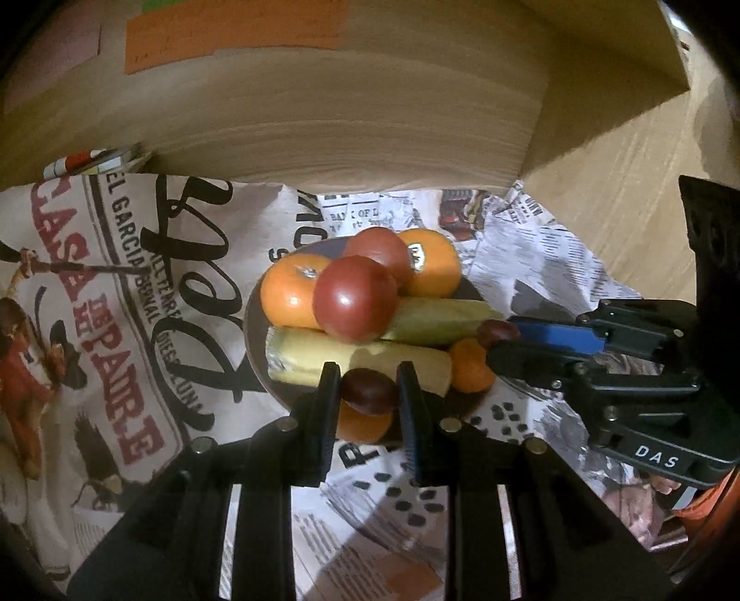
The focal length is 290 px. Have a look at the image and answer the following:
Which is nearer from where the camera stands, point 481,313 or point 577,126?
point 481,313

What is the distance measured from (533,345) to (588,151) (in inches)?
13.65

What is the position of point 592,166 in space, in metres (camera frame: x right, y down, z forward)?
(0.302, -0.178, 0.265)

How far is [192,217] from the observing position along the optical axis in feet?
0.573

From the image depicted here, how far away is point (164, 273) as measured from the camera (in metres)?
0.171

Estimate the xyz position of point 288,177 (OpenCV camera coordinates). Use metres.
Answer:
(-0.087, -0.129, 0.275)

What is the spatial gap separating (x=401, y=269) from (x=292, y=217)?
0.142m

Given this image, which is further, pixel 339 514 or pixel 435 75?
pixel 435 75

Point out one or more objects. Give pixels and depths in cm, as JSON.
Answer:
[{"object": "dark brown chestnut", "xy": [367, 392], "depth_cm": 11.2}, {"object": "wooden wall", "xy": [370, 115], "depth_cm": 25.8}, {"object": "dark plate", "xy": [253, 323], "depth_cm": 18.6}]

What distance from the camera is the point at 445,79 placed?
0.245 metres

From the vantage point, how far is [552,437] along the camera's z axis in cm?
16.6

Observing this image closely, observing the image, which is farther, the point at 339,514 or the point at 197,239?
the point at 197,239

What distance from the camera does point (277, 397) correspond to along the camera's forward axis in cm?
15.1

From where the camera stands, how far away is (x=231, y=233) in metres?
0.222

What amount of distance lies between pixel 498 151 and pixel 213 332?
425mm

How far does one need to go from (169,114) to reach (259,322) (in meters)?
0.214

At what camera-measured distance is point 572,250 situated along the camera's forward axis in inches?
13.17

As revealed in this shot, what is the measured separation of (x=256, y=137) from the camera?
9.00 inches
